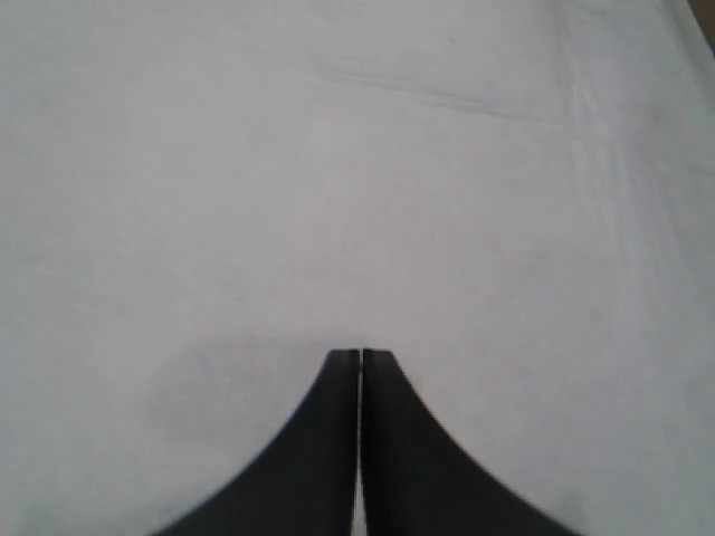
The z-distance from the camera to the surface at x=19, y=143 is 22.5 centimetres.
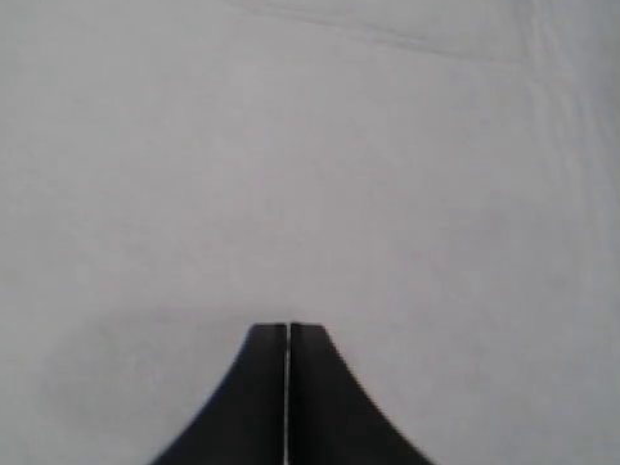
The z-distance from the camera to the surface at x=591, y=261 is 25.2 centimetres.
